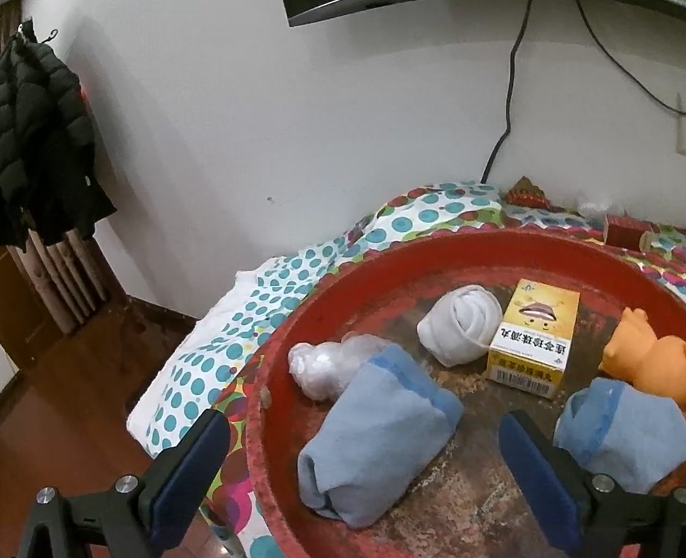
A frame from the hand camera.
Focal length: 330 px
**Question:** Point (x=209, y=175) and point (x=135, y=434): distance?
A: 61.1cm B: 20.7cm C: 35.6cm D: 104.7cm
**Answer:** A

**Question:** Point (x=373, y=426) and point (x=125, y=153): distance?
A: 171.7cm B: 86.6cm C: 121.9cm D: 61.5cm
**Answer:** C

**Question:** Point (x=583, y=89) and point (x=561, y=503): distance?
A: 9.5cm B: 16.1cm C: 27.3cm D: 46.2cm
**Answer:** D

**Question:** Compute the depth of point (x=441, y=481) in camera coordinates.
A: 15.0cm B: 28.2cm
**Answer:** A

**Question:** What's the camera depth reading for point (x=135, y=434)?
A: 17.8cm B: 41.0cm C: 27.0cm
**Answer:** B

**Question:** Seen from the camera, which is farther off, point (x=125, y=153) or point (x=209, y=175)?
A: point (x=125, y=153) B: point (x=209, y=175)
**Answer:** A

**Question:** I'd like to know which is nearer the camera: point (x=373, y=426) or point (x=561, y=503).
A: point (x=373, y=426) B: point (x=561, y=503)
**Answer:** B

